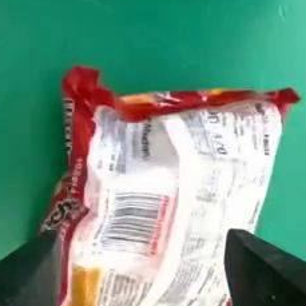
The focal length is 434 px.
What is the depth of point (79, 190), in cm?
19.0
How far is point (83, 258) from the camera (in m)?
0.200
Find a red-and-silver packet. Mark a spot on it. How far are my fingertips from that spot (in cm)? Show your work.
Where the fingertips would meet: pixel (153, 252), depth ≈ 10.9 cm
Red-and-silver packet: pixel (163, 214), depth ≈ 19.1 cm
Ahead = object depth − fingertip depth = 19.1 − 10.9 = 8.2 cm
Right of the fingertips ≈ 1.2 cm
Down from the fingertips ≈ -0.3 cm
Total distance = √(ahead² + right² + down²) = √(8.2² + 1.2² + (-0.3)²) = 8.3 cm
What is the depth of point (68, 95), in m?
0.197
